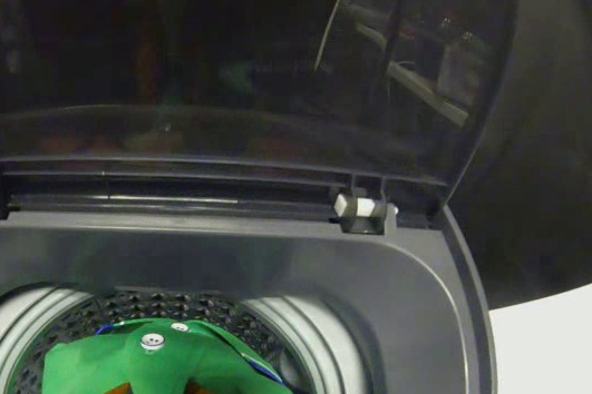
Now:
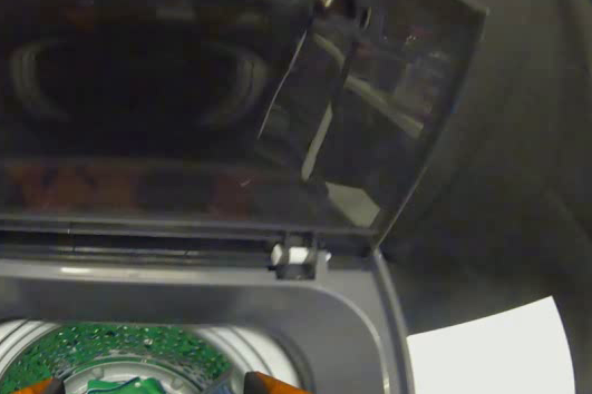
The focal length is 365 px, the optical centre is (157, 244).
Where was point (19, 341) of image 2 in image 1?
[44, 313]
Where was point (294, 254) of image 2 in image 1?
[361, 205]
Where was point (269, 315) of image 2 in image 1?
[330, 279]
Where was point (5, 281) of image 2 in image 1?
[29, 234]
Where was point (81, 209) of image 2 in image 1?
[119, 152]
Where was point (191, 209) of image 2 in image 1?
[244, 151]
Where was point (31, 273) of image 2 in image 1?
[61, 223]
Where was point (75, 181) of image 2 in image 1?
[112, 118]
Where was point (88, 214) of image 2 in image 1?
[127, 157]
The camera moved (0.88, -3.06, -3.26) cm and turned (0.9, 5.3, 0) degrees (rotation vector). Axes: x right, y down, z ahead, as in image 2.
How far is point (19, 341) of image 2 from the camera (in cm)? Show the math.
In image 1: (44, 313)
Lens distortion: too large to triangulate
Estimated depth ≈ 26.7 cm
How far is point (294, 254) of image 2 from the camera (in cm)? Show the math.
In image 1: (361, 205)
Lens distortion: too large to triangulate
Estimated depth ≈ 23.4 cm
